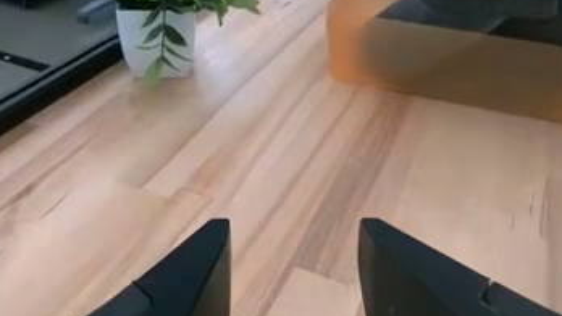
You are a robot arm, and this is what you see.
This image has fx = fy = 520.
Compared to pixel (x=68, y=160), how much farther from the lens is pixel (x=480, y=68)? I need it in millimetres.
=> 77mm
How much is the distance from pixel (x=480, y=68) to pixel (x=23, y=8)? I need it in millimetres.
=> 3000mm
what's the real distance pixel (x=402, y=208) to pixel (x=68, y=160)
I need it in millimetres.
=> 238mm
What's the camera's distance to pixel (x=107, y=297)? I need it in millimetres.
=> 276mm
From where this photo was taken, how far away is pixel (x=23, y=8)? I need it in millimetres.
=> 2852mm
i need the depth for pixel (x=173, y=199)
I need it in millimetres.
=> 344mm
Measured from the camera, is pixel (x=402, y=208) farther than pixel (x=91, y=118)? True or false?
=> False
